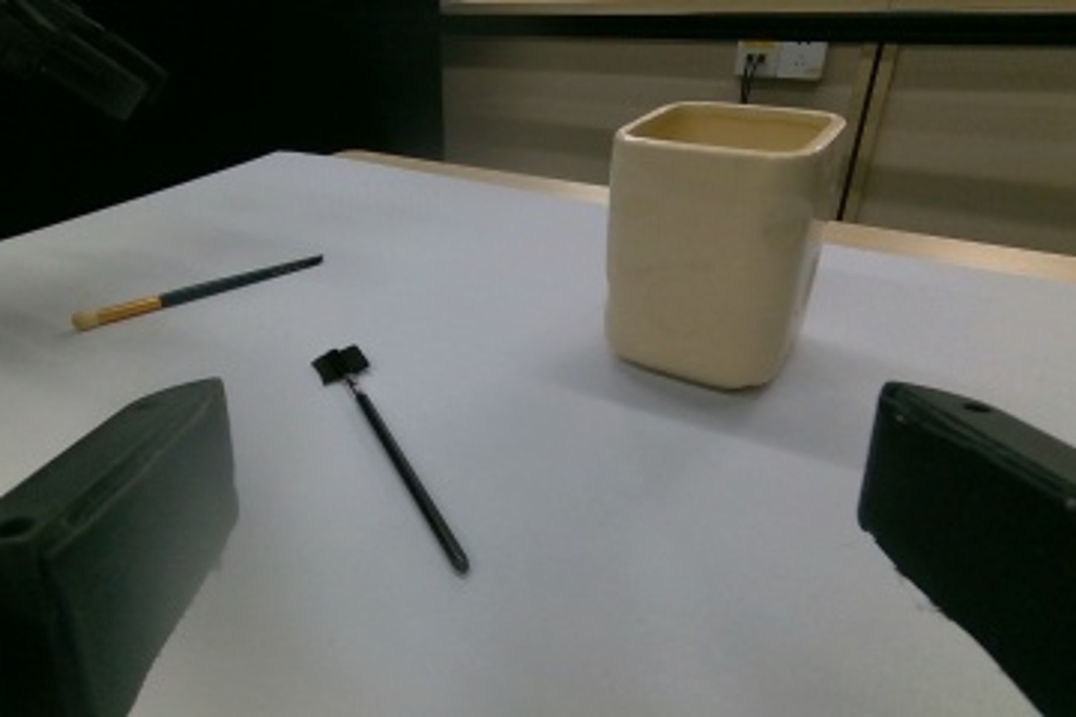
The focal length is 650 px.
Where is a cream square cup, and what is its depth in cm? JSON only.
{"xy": [721, 237], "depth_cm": 25.6}
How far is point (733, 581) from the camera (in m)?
0.211
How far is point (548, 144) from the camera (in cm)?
172.0
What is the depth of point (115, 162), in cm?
92.5
